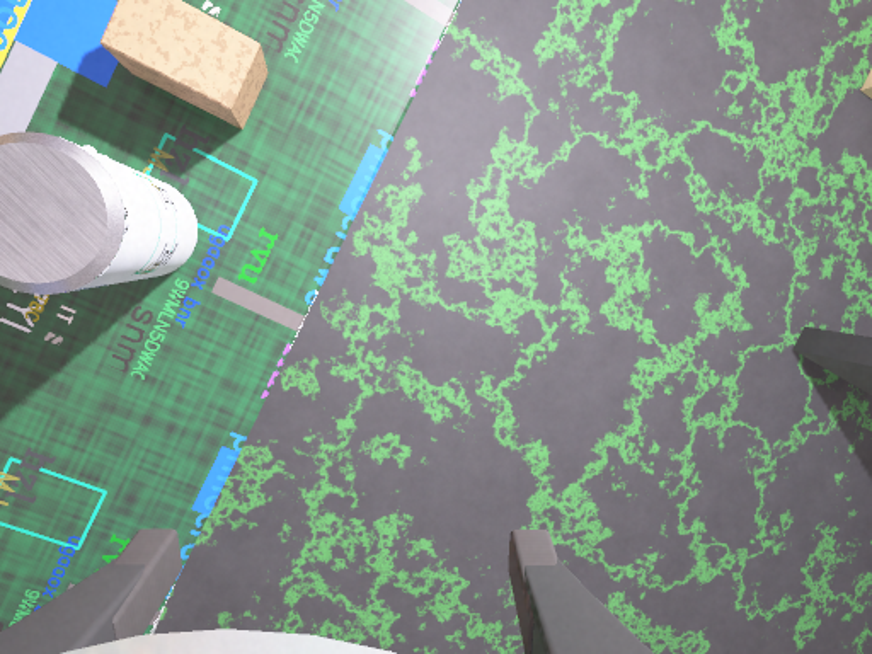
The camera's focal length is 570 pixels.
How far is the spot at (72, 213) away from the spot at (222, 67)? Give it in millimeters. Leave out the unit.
119
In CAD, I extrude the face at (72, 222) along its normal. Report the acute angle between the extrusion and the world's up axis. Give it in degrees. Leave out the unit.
0
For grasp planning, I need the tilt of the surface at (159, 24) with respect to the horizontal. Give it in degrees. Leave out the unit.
0
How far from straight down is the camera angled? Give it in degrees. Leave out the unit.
14
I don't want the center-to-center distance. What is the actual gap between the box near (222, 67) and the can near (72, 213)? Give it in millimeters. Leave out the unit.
45
